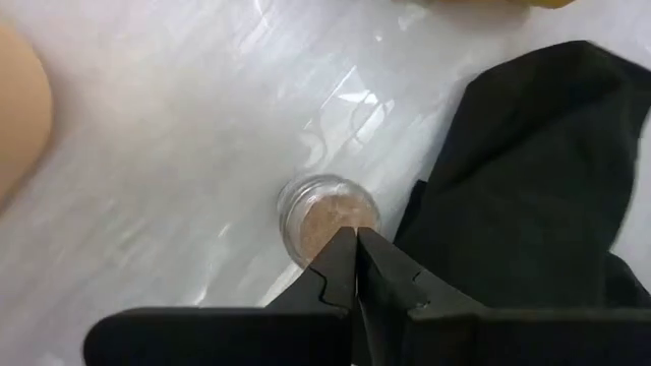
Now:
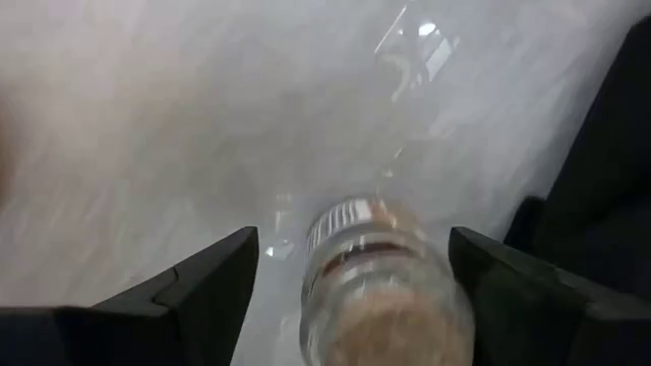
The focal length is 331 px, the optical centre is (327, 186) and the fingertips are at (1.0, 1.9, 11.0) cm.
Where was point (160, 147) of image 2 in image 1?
[182, 135]
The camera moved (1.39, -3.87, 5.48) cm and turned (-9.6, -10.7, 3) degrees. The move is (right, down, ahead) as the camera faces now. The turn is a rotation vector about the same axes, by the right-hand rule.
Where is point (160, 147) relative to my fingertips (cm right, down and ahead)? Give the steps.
Same point in image 1: (182, 135)
Lens distortion: small
With the camera's turn undone = (182, 135) rotated by (9.6, 10.7, -3) degrees = (243, 87)
Disparity in x = 243 - 160 = 83 px
Pixels from centre = 243 - 327 = -84 px
Depth = (focal length * move right - pixels from centre * move ahead) / disparity = (331 * 1.39 - (-84) * 5.48) / 83 = (460.09 - (-460.32)) / 83 = 920.41 / 83 = 11.1 cm
Right of the camera = (x - centre x) * depth / focal length = (160 - 327) * 11.1 / 331 = -5.6 cm
Down from the camera = (y - centre y) * depth / focal length = (147 - 186) * 11.1 / 331 = -1.3 cm
Offset = (right, down, depth) - fingertips = (-5.6, -1.3, 11.1) - (1.0, 1.9, 11.0) = (-6.6, -3.2, 0.1) cm
Between the fingers? no
